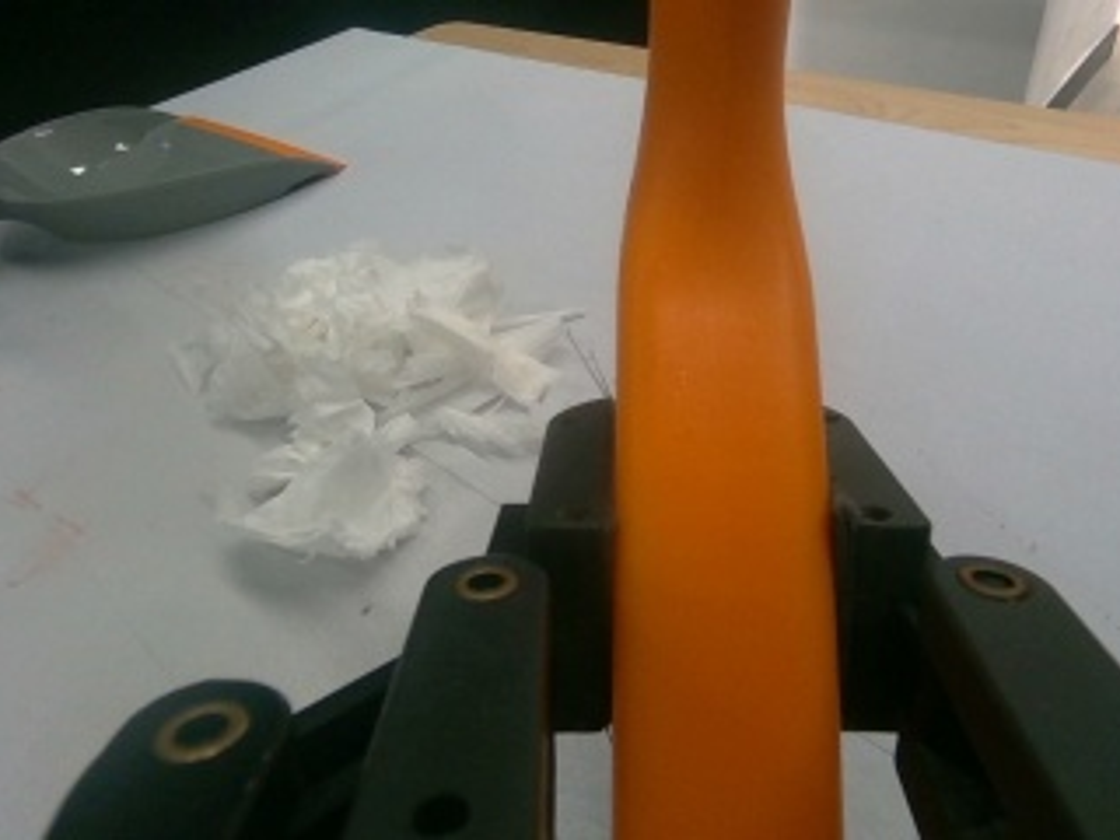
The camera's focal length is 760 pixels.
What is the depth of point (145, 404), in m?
0.285
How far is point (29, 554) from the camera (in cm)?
23.3
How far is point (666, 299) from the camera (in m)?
0.088
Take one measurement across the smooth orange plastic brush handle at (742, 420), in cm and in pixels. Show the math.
Actual size: about 2.2 cm
Opposite edges: (621, 420), (820, 420)
Size in pixels = 820 - 621 = 199 px
